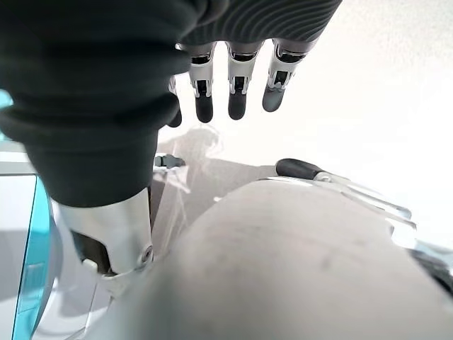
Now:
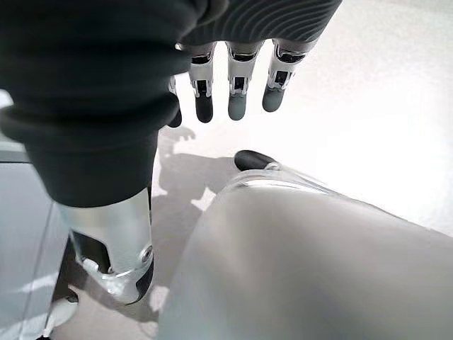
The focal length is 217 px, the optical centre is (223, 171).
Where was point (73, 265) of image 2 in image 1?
hidden
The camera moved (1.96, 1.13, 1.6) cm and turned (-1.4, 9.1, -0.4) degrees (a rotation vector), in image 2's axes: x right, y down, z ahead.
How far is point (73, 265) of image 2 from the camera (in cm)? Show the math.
Match in image 1: hidden, so can't triangulate
Depth by eye: about 78.4 cm
